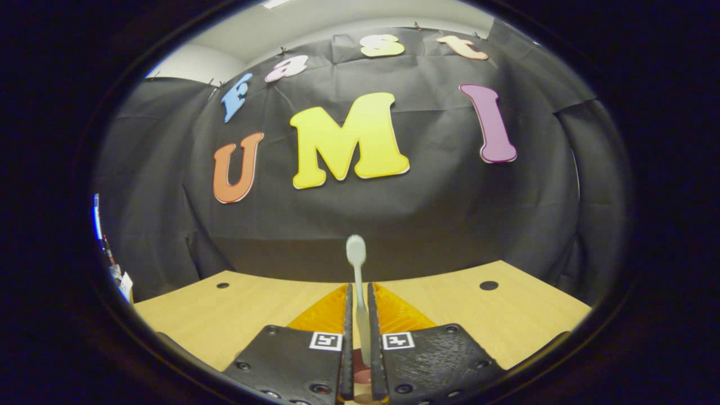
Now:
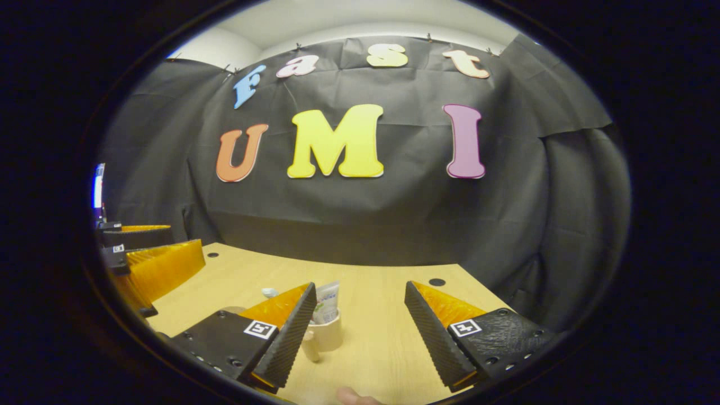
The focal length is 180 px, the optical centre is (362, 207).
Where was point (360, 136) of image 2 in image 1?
[373, 128]
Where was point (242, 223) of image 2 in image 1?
[249, 247]
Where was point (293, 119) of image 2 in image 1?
[292, 121]
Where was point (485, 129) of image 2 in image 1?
[505, 108]
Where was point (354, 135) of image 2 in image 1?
[366, 129]
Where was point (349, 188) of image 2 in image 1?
[370, 192]
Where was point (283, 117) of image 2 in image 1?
[280, 122]
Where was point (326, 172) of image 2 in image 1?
[340, 176]
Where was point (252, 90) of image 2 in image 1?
[241, 100]
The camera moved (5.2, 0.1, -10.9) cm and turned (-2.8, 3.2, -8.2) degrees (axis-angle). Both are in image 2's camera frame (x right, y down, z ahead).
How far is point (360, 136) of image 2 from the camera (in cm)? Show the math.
Same point in image 1: (373, 128)
Lens distortion: too large to triangulate
Depth by eye ≈ 58.8 cm
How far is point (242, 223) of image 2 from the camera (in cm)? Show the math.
Same point in image 1: (249, 247)
Lens distortion: too large to triangulate
Depth by eye ≈ 65.8 cm
